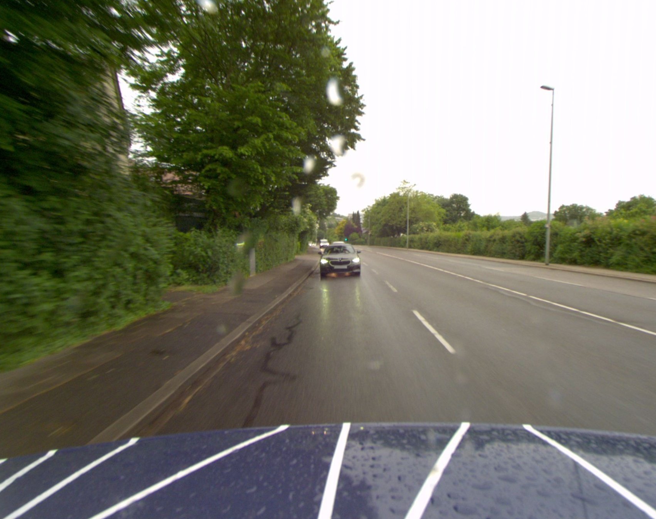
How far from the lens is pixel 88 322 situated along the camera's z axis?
17.9ft

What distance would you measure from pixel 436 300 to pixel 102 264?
24.7ft

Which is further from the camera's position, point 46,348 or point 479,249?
point 479,249

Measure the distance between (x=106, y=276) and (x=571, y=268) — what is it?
2186 cm

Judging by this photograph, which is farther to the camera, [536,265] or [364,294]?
[536,265]

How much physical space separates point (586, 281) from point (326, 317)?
1262 centimetres

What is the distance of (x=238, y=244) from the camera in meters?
13.8

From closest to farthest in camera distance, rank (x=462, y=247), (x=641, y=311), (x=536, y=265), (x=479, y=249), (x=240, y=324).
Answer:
(x=240, y=324)
(x=641, y=311)
(x=536, y=265)
(x=479, y=249)
(x=462, y=247)

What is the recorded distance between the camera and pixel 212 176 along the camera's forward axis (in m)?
12.2

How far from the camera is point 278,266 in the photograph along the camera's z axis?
20.8 metres

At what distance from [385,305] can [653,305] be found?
22.1ft

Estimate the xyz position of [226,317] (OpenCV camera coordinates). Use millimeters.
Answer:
(-2113, 1208, 7618)

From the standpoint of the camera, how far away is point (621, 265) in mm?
16066

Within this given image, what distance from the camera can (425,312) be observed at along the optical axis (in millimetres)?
8097

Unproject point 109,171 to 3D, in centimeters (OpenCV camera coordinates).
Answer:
(-277, -113, 463)

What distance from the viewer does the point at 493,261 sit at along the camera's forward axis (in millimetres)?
26109

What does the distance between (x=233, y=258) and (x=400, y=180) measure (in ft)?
201

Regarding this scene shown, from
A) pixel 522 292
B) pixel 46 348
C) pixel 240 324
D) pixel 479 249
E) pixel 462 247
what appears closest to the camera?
pixel 46 348

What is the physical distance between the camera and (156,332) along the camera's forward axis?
21.1 feet

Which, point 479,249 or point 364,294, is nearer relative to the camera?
point 364,294

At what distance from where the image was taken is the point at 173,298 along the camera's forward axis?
9941mm

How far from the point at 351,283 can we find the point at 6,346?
10.6 m

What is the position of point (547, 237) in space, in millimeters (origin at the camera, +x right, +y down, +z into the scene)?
(14773, -1504, 22796)
